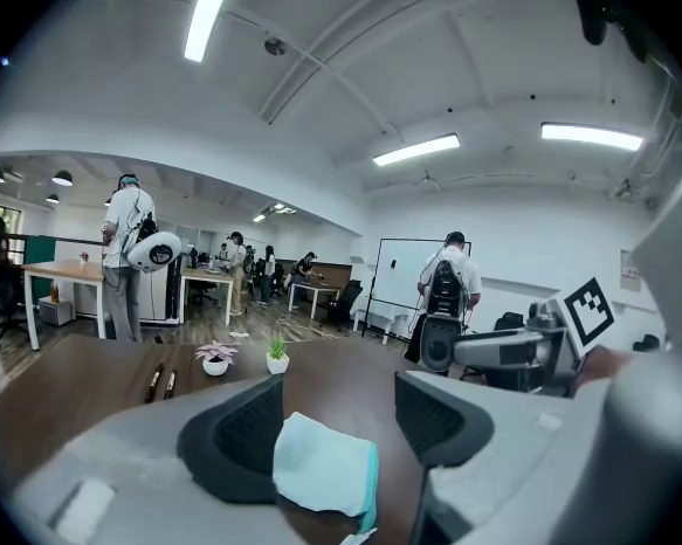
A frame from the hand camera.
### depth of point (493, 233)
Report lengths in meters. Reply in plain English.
2.21 m.

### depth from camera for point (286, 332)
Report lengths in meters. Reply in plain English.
2.61 m or so.

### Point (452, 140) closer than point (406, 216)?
Yep

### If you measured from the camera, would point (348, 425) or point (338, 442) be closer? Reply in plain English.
It's point (338, 442).

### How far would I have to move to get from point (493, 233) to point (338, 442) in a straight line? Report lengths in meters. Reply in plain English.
Straight line: 3.20 m.

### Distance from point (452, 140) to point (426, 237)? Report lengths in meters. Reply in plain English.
Just about 1.70 m.

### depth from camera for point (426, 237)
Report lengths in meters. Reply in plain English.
2.98 m or so.

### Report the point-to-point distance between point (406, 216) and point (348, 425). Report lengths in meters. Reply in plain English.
About 3.57 m, straight-line.

